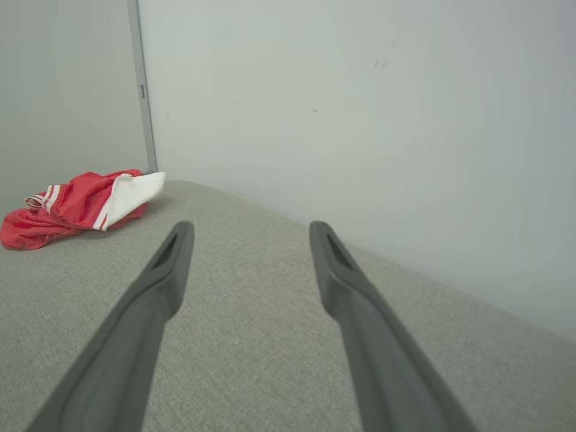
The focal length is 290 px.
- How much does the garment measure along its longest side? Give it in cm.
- Approx. 25.3 centimeters
